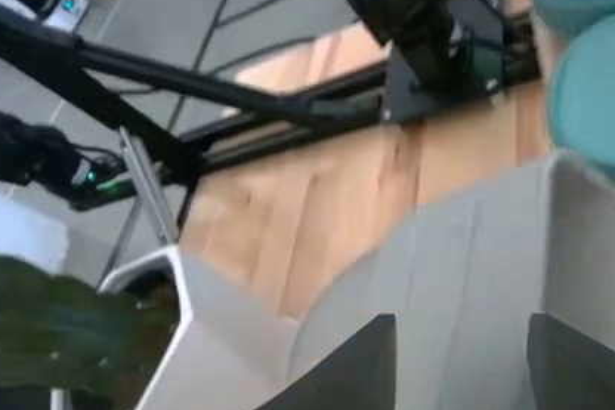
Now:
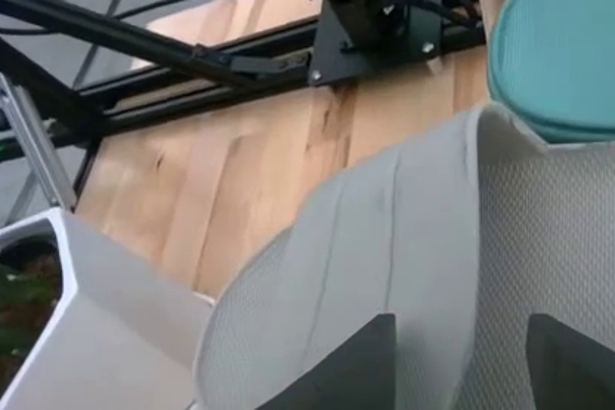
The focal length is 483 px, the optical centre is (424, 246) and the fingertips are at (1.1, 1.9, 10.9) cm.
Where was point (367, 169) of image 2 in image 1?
[447, 207]
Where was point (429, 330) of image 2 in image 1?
[493, 351]
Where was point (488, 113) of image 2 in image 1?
[562, 163]
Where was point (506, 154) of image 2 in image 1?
[577, 196]
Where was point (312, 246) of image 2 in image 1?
[393, 276]
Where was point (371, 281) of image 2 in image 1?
[445, 305]
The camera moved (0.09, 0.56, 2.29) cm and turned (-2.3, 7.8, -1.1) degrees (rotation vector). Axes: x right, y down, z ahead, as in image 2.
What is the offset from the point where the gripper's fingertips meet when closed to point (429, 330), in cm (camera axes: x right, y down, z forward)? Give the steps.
Match in image 1: (493, 351)
Lens distortion: small
Without the rotation = (493, 351) rotated by (2.3, -7.8, 1.1) degrees = (425, 331)
Disparity in x = 425 - 429 = -4 px, too small to triangulate
Depth by eye ≈ 11.3 cm
Right of the camera = (x - centre x) × depth / focal length = (429 - 424) × 11.3 / 483 = 0.1 cm
Down from the camera = (y - centre y) × depth / focal length = (330 - 246) × 11.3 / 483 = 2.0 cm
Offset = (right, down, depth) - fingertips = (0.1, 2.0, 11.3) - (1.1, 1.9, 10.9) = (-1.0, 0.1, 0.4) cm
Between the fingers? yes
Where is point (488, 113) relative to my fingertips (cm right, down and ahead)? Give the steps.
Match in image 1: (562, 163)
Lens distortion: small
Without the rotation = (562, 163) rotated by (2.3, -7.8, 1.1) degrees = (496, 148)
Disparity in y = 148 - 113 = 35 px
Pixels from centre = 148 - 246 = -98 px
Depth = (focal length × move down - pixels from centre × move ahead) / disparity = (483 × 0.56 - (-98) × 2.29) / 35 = (270.48 - (-224.42)) / 35 = 494.9 / 35 = 14.1 cm
Right of the camera = (x - centre x) × depth / focal length = (488 - 424) × 14.1 / 483 = 1.9 cm
Down from the camera = (y - centre y) × depth / focal length = (113 - 246) × 14.1 / 483 = -3.9 cm
Offset = (right, down, depth) - fingertips = (1.9, -3.9, 14.1) - (1.1, 1.9, 10.9) = (0.8, -5.8, 3.2) cm
Between the fingers? no
